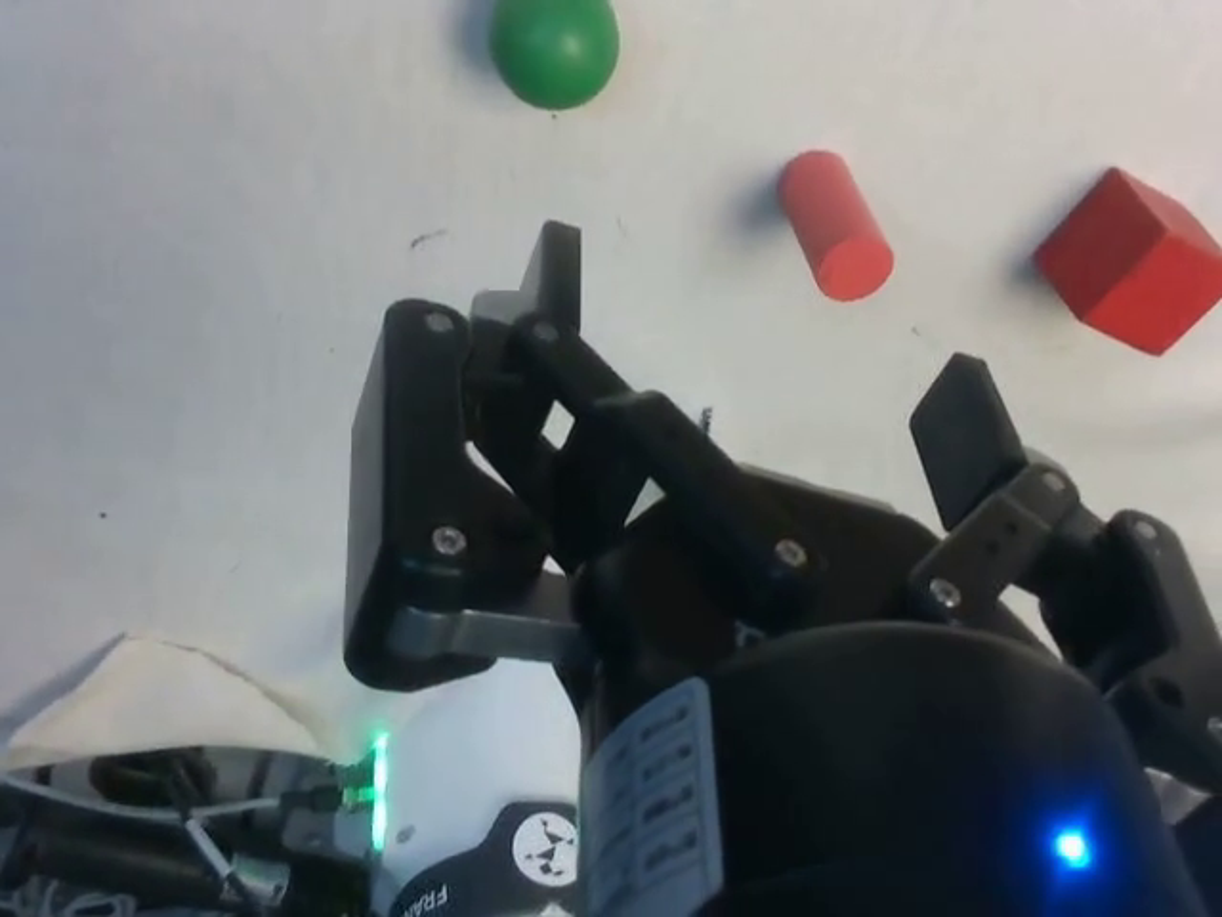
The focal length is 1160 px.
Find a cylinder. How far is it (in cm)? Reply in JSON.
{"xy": [835, 226], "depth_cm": 42.4}
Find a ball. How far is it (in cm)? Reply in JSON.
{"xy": [556, 48], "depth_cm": 37.1}
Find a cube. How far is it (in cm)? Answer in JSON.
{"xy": [1129, 256], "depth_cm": 46.4}
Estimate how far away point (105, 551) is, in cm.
56.0
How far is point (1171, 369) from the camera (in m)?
0.571
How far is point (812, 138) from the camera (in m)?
0.454
